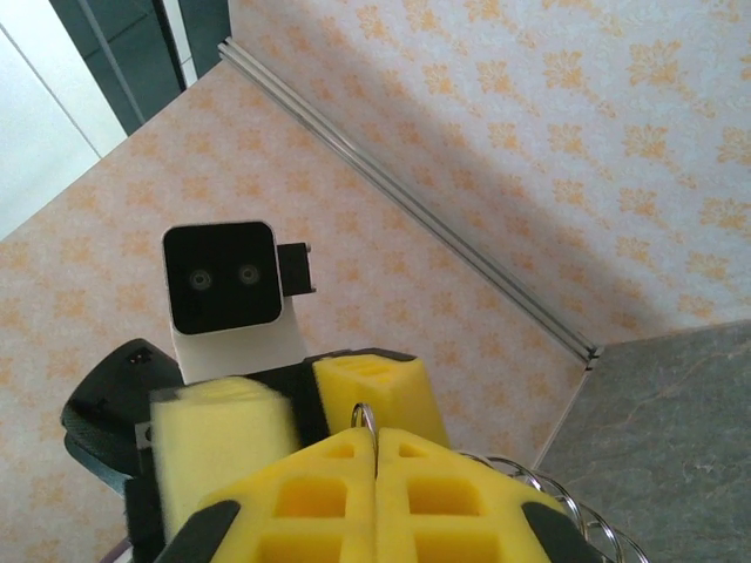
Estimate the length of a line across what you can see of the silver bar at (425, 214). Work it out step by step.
Actual size ≈ 95.1 cm
Edges: (223, 44), (591, 354)
Apparent size = sqrt((591 - 223)^2 + (354 - 44)^2) = 481 px
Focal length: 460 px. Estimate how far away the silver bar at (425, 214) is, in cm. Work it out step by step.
Depth = focal length * actual size / apparent size = 460 * 95.1 / 481 = 90.9 cm
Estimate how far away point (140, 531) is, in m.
0.14
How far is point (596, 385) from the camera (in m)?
0.79
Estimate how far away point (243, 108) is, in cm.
89.3
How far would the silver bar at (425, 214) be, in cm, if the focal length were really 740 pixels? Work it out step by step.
Depth = focal length * actual size / apparent size = 740 * 95.1 / 481 = 146.3 cm
